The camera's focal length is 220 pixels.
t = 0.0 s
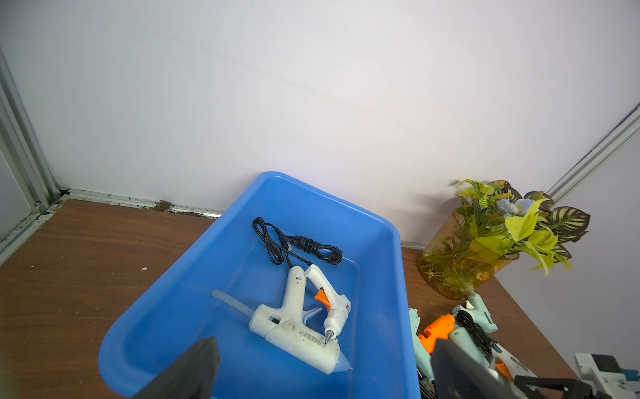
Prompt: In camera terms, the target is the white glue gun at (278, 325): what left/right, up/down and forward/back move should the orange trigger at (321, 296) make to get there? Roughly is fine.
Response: 6 cm to the left; 2 cm down; 6 cm back

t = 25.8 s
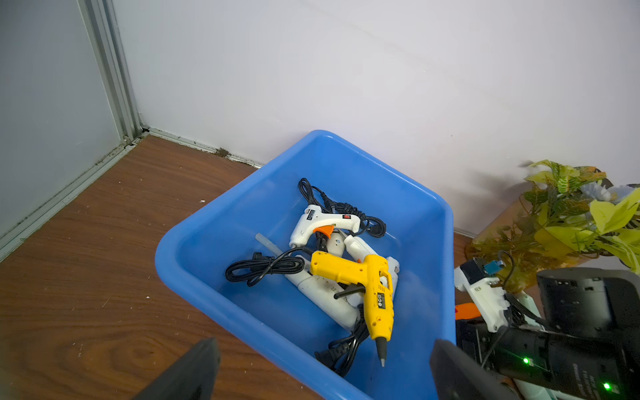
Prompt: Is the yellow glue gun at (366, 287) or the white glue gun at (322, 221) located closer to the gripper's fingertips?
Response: the yellow glue gun

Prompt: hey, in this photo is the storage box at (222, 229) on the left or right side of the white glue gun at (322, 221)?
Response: left

